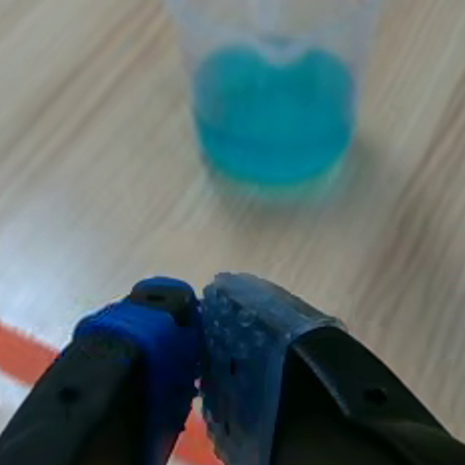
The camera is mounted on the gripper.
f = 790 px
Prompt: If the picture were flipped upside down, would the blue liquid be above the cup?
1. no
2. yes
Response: 2

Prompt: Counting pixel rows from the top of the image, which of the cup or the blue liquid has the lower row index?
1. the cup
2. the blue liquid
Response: 1

